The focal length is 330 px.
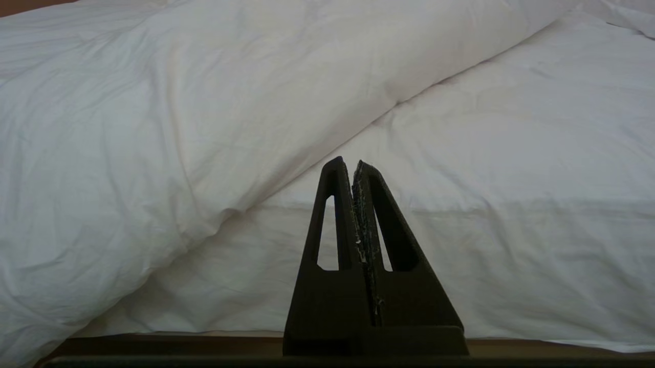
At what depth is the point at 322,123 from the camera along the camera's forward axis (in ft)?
1.16

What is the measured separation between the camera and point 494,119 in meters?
0.44

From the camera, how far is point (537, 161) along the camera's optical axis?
370mm

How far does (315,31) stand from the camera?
44.5 centimetres

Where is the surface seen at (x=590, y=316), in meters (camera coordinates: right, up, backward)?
(0.328, -0.163, -0.406)

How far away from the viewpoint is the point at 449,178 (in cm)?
36.2

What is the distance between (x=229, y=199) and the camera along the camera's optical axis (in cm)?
32.1

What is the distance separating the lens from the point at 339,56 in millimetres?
388

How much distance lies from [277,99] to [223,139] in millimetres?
71

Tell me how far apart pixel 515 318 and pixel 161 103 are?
1.596ft

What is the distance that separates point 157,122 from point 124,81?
0.08 m

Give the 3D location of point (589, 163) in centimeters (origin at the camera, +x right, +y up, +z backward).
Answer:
(29.5, 2.5, -36.7)

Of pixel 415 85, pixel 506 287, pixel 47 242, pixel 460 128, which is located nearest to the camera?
pixel 47 242

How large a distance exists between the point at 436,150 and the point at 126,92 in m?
0.34

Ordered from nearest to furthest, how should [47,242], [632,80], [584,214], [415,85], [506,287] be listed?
[47,242], [584,214], [506,287], [415,85], [632,80]

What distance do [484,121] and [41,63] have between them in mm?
540

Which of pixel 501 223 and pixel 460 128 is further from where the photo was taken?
pixel 460 128

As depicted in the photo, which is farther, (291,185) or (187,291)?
(187,291)

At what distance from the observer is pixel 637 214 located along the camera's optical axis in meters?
0.34

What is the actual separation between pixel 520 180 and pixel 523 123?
0.11 metres

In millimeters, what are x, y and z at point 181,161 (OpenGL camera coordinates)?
(-137, 22, -310)

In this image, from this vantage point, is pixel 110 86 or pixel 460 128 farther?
pixel 460 128

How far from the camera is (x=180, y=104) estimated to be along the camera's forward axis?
0.34m
